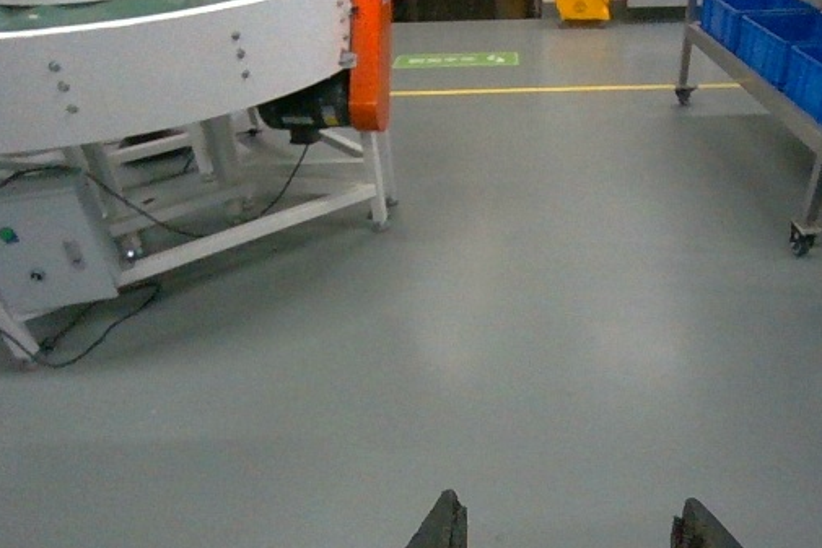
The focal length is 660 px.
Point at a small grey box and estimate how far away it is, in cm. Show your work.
Location: (39, 241)
Edges: (23, 178), (59, 306)
Size in pixels = √((59 - 23)² + (306 - 178)²) = 133 px
Actual size ≈ 32.5 cm
Distance from the camera = focal length × actual size / size in pixels = 660 × 32.5 / 133 = 161.3 cm
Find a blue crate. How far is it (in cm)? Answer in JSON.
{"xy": [767, 34], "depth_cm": 231.1}
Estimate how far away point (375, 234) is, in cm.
227.8
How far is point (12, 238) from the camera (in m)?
1.54
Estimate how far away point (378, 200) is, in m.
2.24
